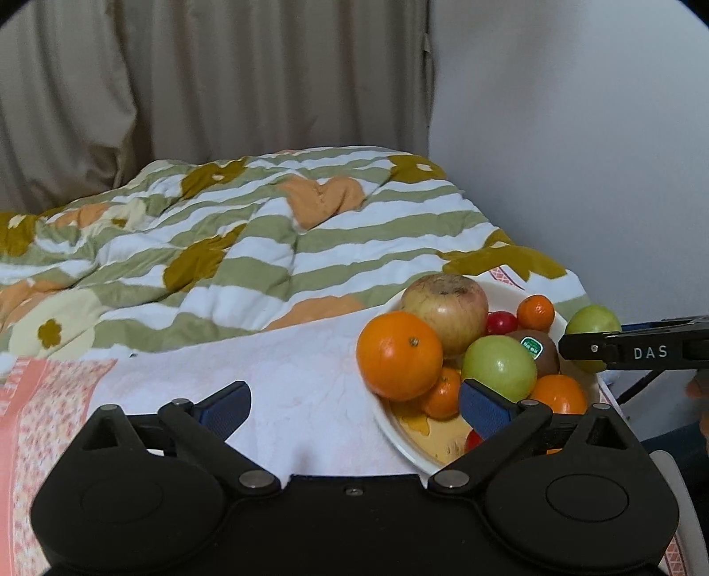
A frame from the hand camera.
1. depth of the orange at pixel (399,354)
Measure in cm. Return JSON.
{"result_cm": 19.7}
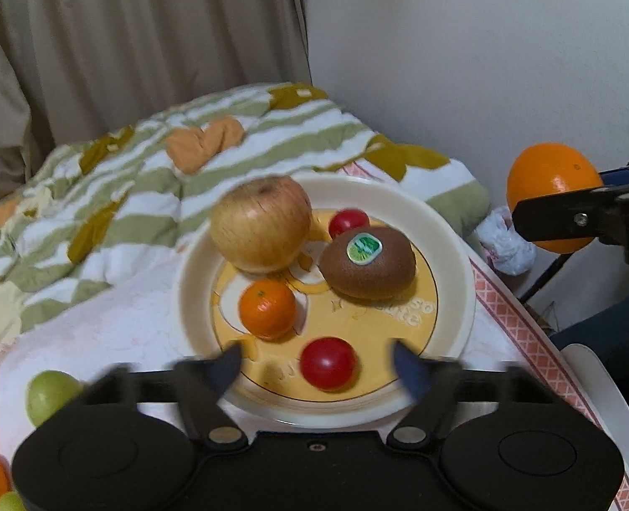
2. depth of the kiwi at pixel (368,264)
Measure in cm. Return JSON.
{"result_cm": 18.7}
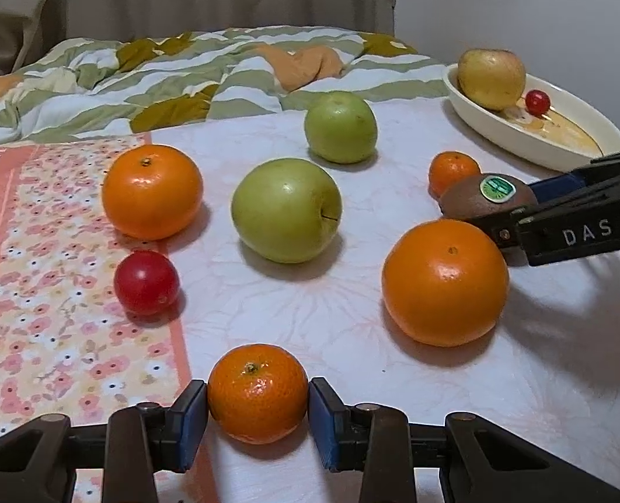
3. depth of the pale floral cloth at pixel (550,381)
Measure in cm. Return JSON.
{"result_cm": 18.4}
